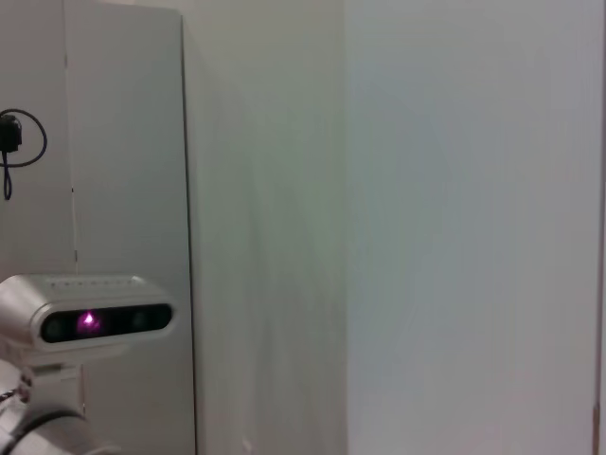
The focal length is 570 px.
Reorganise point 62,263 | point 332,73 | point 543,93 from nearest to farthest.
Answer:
point 543,93, point 332,73, point 62,263

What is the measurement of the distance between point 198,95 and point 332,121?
88.6 cm

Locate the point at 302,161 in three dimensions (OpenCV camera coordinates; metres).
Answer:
(-0.016, -0.154, 1.311)

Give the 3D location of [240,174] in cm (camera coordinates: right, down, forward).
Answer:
(-20.0, -15.6, 165.3)

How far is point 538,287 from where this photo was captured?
481 millimetres

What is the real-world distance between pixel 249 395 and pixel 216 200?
61.4cm

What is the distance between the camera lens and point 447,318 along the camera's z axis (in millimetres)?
594

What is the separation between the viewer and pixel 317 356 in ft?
4.167

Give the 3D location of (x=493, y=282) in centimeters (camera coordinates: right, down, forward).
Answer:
(16.9, 4.9, 52.9)

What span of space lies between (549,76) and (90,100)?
1802 mm

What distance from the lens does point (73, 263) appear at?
2.010m

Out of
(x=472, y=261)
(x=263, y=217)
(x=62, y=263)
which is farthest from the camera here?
(x=62, y=263)

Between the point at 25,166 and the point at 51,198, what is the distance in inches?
5.22

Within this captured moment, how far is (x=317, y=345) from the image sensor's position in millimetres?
1268

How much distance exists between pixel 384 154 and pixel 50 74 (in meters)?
1.630

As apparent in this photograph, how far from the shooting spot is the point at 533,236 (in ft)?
1.582

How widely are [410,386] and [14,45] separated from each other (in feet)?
5.937

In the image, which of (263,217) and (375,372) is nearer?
(375,372)

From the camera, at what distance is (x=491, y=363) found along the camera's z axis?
53.9 cm

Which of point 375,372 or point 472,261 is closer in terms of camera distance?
point 472,261

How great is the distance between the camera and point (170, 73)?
6.647 feet

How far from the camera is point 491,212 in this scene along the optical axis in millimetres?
524

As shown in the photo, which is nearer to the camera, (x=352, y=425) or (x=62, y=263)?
(x=352, y=425)
